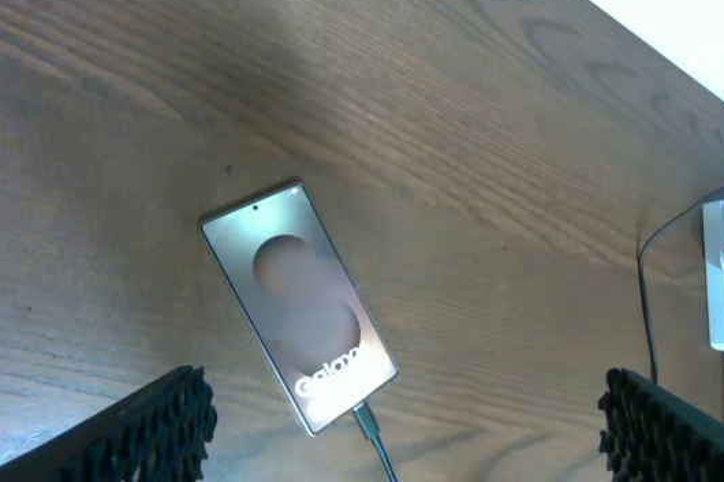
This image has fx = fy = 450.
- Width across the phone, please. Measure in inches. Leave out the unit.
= 2.9
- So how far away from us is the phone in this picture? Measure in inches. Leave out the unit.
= 12.1
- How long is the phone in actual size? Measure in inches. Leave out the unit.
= 6.3
